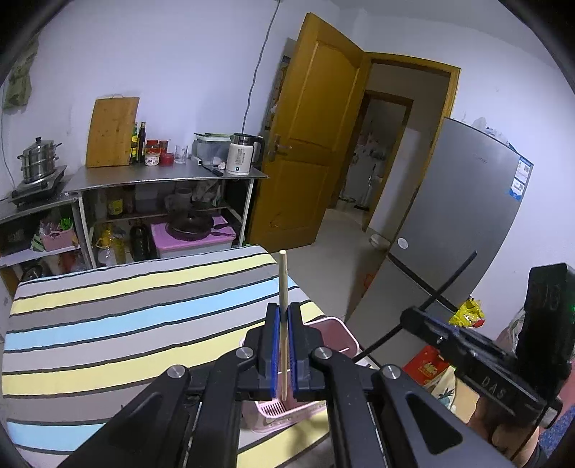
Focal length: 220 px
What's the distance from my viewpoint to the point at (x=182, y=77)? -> Around 97.6 centimeters.
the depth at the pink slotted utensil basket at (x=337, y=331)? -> Approximately 29.7 centimeters.
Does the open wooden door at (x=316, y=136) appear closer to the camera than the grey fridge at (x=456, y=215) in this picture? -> Nope.
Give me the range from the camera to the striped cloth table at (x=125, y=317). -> About 33.6 centimeters.
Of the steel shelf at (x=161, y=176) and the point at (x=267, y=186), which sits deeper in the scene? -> It would be the point at (x=267, y=186).
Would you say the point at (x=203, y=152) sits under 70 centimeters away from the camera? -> Nope.
